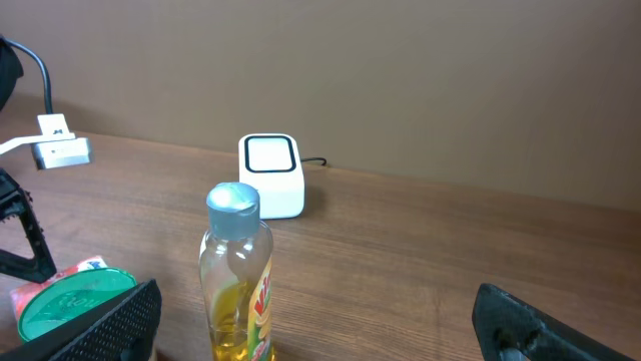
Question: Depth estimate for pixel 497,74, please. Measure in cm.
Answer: 51.8 centimeters

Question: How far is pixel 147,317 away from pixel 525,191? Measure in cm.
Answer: 65.7 centimeters

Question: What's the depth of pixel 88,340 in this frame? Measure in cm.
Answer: 6.6 centimeters

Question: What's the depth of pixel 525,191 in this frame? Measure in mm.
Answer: 588 millimeters

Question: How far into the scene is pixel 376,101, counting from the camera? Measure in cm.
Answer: 57.6 centimeters

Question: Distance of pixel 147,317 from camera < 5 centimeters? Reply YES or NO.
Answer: NO

